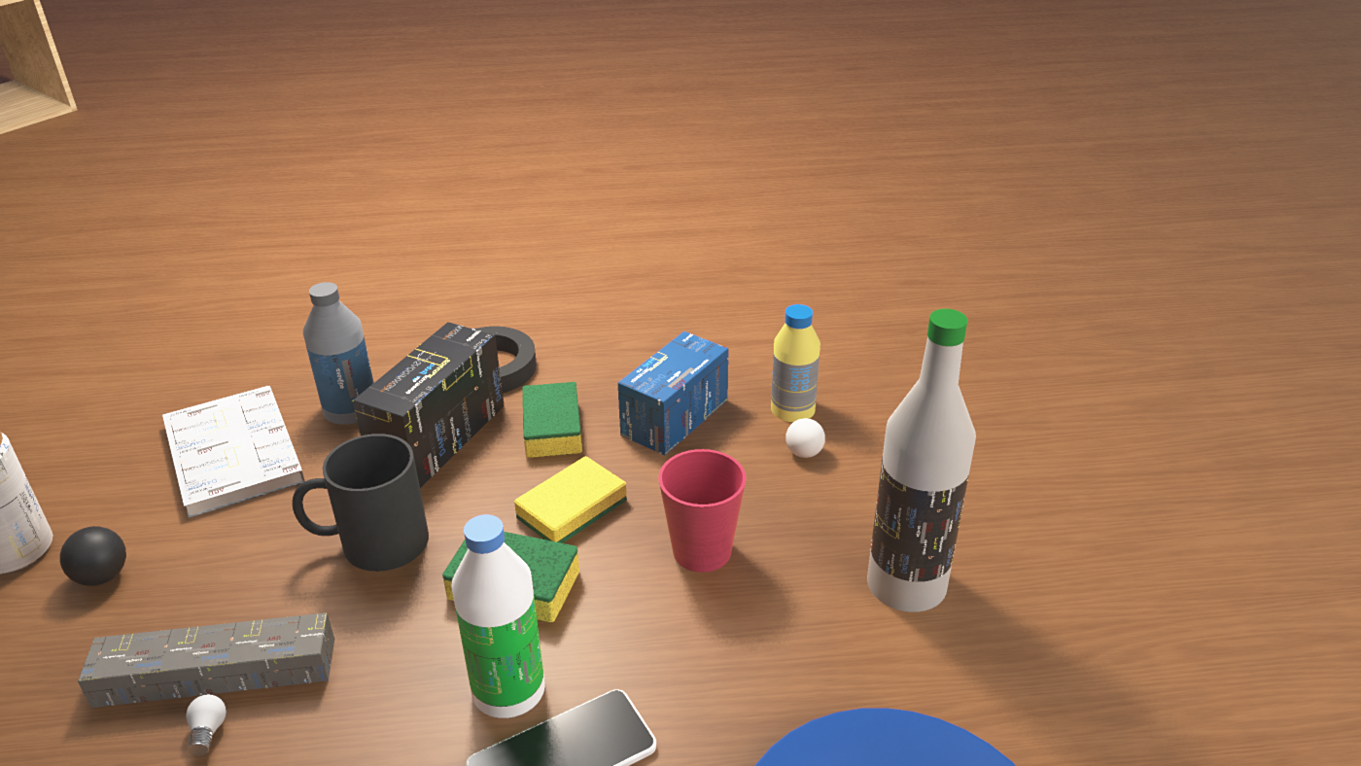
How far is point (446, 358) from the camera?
1198 millimetres

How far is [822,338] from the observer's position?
140.3 cm

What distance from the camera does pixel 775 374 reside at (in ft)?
4.08

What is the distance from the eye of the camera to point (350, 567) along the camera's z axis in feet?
3.56

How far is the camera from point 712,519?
102.1 centimetres

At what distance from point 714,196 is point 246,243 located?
0.71 meters

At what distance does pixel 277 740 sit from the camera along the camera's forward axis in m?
0.92

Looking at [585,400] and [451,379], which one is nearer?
[451,379]

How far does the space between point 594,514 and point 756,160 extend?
89.9 centimetres

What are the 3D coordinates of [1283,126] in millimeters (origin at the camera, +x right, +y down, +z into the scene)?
(1057, -449, 1930)

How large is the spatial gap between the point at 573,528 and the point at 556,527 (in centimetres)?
2.3

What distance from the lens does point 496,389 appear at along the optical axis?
49.89 inches

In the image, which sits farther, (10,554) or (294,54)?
(294,54)

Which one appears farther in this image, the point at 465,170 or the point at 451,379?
the point at 465,170

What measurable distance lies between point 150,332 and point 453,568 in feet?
2.17

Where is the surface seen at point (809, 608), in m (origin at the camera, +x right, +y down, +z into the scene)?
(0.121, 0.212, 1.035)

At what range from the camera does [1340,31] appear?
91.77 inches
